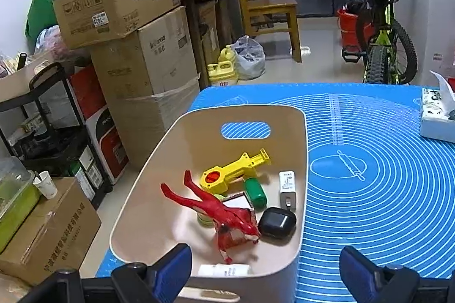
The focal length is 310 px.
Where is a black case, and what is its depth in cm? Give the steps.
Position in the image: (275, 223)
Endpoints: (273, 238), (281, 208)
Apparent span = √((281 - 273)² + (238 - 208)²) = 31 px
Real span ≈ 4.1 cm
Distance from the camera = focal length · real span / apparent span = 310 · 4.1 / 31 = 41.0 cm
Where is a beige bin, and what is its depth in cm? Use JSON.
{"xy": [149, 190], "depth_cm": 38.2}
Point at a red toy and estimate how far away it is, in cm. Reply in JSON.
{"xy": [224, 214], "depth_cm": 35.8}
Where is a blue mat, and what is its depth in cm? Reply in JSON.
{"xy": [414, 204], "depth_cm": 44.5}
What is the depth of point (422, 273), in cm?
35.4
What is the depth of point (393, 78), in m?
1.01
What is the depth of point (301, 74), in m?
1.96
